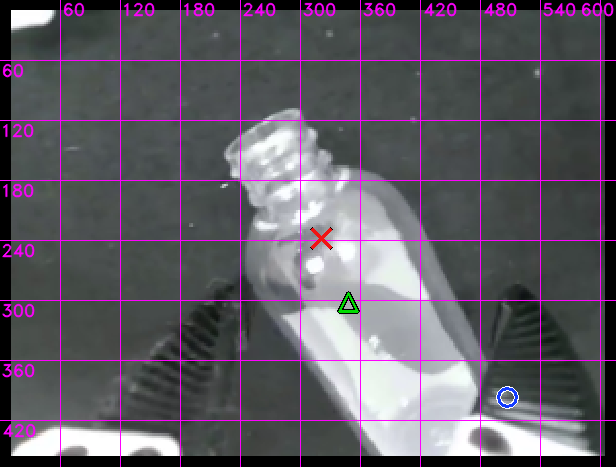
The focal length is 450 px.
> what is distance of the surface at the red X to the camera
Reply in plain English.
The distance between the lens and the surface at the red X is 4.4 inches.
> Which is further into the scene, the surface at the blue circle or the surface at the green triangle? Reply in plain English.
Comparing the surface at the blue circle with the surface at the green triangle, the object at greater depth is the surface at the green triangle.
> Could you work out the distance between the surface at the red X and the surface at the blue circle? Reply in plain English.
The distance of the surface at the red X from the surface at the blue circle is about 2.0 inches.
